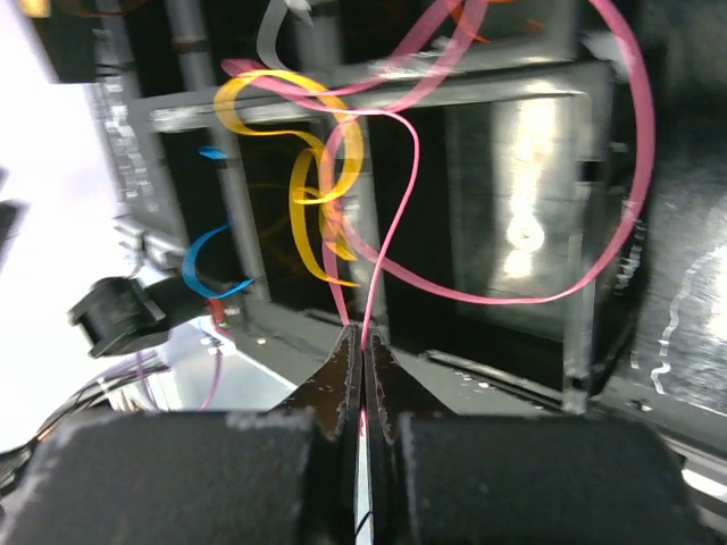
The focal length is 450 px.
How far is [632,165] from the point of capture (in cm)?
16.0

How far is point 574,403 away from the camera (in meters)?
0.189

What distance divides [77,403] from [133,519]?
36.79 inches

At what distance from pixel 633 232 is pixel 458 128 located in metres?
0.111

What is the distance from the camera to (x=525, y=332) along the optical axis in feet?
0.919

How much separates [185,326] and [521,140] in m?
0.629

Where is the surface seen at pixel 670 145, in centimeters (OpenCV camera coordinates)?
(13.6, -5.9, 19.7)

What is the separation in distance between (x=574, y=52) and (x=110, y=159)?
71.7 centimetres

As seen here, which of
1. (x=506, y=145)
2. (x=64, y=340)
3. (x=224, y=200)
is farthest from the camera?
(x=64, y=340)

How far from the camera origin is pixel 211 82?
11.35 inches

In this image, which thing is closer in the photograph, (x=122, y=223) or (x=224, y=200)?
(x=224, y=200)

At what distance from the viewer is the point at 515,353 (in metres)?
0.268

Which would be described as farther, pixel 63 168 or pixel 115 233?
pixel 115 233

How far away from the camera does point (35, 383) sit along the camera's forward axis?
752 mm

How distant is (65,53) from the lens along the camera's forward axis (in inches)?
19.29

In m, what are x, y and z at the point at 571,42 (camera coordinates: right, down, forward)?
(0.065, -0.075, 0.141)

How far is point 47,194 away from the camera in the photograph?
2.290 ft
